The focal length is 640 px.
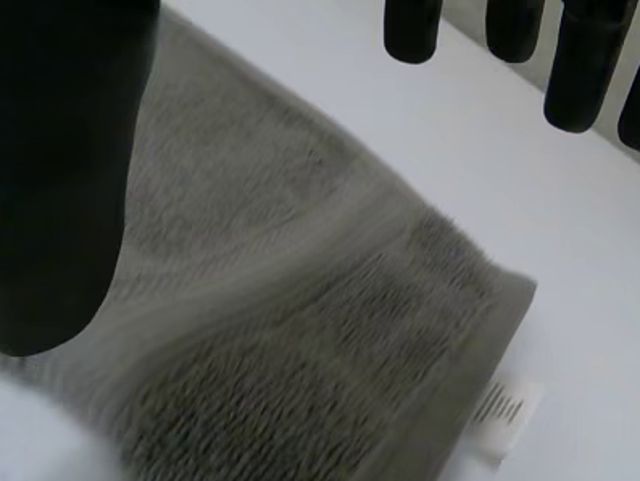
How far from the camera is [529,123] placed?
548 mm

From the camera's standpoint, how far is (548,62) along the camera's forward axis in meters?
0.619

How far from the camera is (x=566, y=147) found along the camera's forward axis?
543mm

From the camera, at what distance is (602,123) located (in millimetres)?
612
